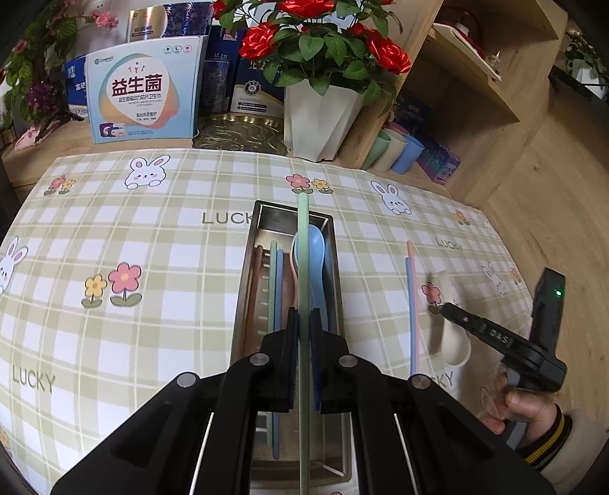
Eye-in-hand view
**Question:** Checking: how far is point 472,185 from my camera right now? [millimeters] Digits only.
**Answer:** 588

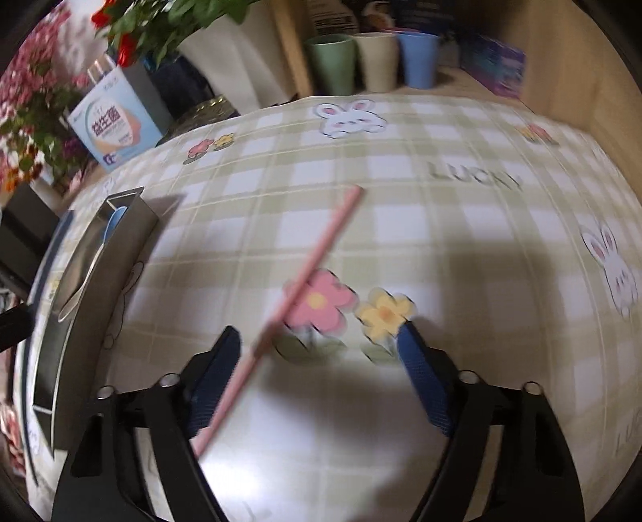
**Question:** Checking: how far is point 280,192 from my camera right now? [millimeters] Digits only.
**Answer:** 194

